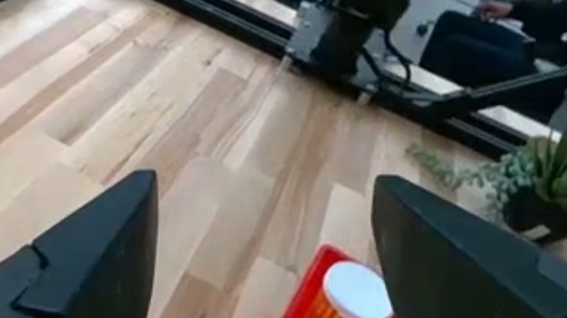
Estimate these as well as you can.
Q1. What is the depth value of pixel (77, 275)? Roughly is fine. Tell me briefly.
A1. Roughly 68mm from the viewpoint.

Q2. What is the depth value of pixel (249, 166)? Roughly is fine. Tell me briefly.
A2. Roughly 561mm from the viewpoint.

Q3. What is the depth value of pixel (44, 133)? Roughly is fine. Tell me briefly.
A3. Roughly 480mm from the viewpoint.

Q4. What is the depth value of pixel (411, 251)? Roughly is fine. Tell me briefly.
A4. Roughly 97mm from the viewpoint.

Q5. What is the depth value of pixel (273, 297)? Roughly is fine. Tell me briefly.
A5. Roughly 450mm from the viewpoint.

